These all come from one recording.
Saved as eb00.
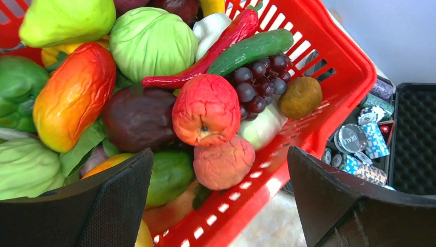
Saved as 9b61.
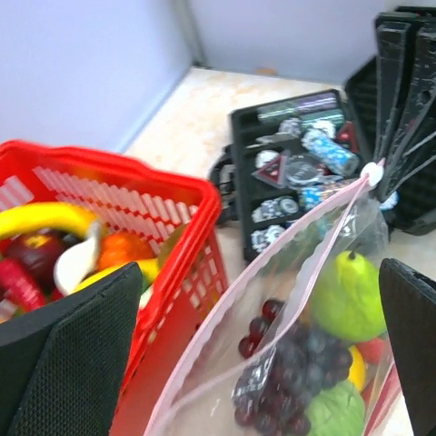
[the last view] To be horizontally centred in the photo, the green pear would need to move left.
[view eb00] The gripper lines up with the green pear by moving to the left.
